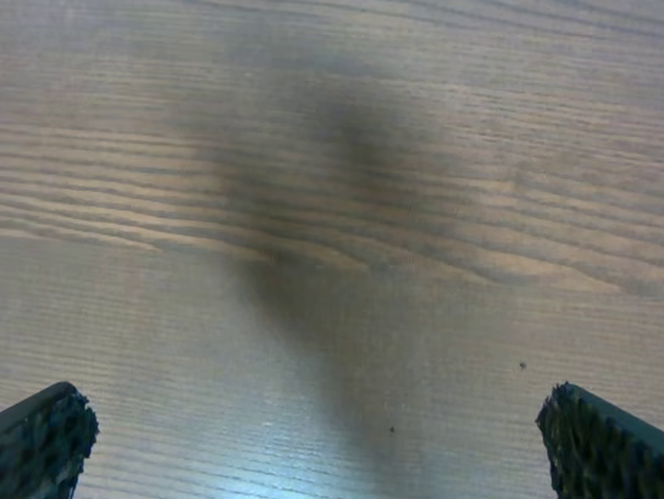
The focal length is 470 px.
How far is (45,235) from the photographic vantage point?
297 mm

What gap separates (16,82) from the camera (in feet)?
1.073

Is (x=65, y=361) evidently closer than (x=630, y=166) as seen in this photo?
Yes

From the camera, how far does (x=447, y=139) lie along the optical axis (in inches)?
12.65

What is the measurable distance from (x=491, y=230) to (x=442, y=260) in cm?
3.9

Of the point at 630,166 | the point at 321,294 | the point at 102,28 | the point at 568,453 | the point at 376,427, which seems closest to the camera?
the point at 568,453

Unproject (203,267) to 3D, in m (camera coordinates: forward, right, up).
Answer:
(0.293, -0.081, -0.011)

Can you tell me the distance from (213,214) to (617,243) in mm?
261

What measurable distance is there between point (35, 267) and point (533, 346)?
1.031 ft

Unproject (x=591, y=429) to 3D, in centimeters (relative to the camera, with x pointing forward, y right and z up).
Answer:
(8.2, 4.5, -3.1)

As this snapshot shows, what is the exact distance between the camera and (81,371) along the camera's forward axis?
0.275 metres

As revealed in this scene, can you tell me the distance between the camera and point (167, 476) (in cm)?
26.1

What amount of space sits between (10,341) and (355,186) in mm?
235

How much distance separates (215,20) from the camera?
1.130 ft

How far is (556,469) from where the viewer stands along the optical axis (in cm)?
9.4

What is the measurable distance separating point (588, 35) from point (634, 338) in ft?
0.721

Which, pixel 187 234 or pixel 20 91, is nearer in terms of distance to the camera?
pixel 187 234

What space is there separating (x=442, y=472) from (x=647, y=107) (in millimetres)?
284

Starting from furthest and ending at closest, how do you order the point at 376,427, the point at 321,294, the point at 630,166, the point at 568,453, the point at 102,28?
the point at 102,28 → the point at 630,166 → the point at 321,294 → the point at 376,427 → the point at 568,453

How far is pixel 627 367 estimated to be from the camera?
283mm

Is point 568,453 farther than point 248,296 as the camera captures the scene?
No

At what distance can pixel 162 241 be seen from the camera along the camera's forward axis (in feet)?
0.975

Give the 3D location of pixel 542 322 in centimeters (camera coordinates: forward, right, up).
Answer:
(28.9, 12.8, -4.5)
